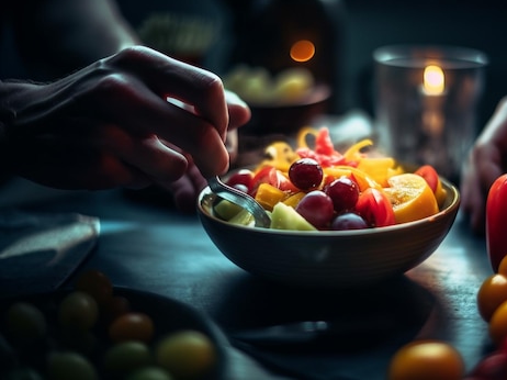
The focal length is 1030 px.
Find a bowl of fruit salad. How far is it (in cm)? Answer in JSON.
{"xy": [331, 215], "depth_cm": 61.0}
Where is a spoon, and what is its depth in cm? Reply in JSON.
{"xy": [240, 201], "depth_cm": 62.4}
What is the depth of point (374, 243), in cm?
58.9
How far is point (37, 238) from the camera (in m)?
0.727
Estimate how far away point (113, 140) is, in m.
0.627
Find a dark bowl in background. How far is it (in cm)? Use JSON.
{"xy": [286, 114], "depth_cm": 96.9}
